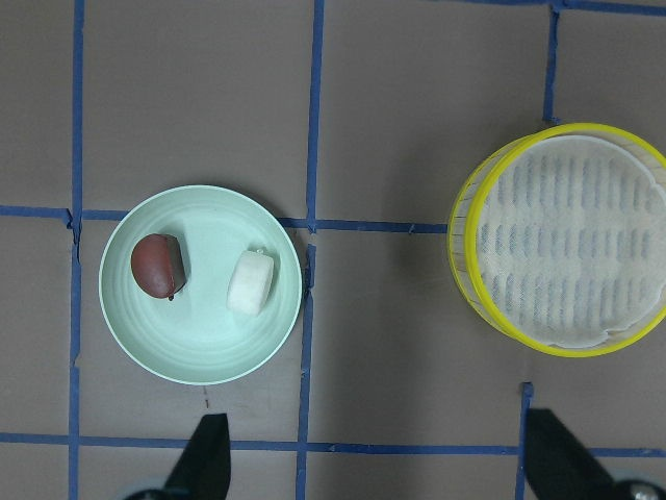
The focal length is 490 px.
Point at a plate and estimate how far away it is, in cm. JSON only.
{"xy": [188, 339], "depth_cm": 51.5}
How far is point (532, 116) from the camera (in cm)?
50.2
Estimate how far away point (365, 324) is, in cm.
52.2
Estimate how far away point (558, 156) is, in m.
0.47
